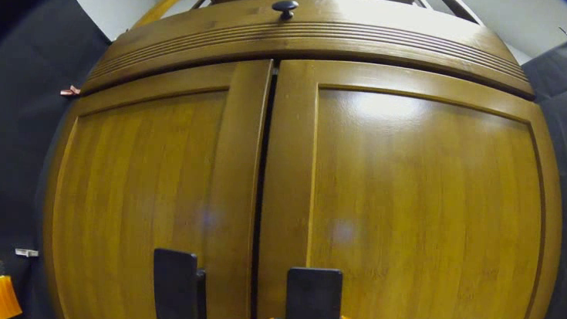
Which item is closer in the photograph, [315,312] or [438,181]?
[315,312]

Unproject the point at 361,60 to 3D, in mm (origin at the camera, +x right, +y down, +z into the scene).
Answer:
(67, -105, 202)

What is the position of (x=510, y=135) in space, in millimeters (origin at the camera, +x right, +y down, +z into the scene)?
(200, -39, 153)

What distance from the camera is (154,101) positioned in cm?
21.0

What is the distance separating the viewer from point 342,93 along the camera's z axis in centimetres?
18.4

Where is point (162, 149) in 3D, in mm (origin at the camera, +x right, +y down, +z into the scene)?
(-100, -13, 189)

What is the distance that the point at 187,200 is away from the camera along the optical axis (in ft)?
0.56

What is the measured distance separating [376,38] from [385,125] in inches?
4.57

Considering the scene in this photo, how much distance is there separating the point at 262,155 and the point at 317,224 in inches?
2.66

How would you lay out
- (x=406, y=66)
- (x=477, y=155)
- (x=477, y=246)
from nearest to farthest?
(x=477, y=246), (x=477, y=155), (x=406, y=66)

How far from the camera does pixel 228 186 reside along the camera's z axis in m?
0.17

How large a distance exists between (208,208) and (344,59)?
7.14 inches

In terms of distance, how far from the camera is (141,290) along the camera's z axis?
15.1 cm

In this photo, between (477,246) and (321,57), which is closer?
(477,246)

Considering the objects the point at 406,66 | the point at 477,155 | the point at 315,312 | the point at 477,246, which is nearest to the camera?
the point at 315,312

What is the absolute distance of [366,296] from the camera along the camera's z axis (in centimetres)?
13.1

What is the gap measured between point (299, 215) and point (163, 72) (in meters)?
0.22

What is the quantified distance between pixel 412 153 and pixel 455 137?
0.04 m

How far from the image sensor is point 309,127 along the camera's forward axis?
0.577 feet

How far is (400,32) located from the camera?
8.22 inches

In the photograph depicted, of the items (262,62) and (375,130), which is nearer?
(375,130)

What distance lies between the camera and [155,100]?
210 millimetres

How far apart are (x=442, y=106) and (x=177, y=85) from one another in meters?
0.23
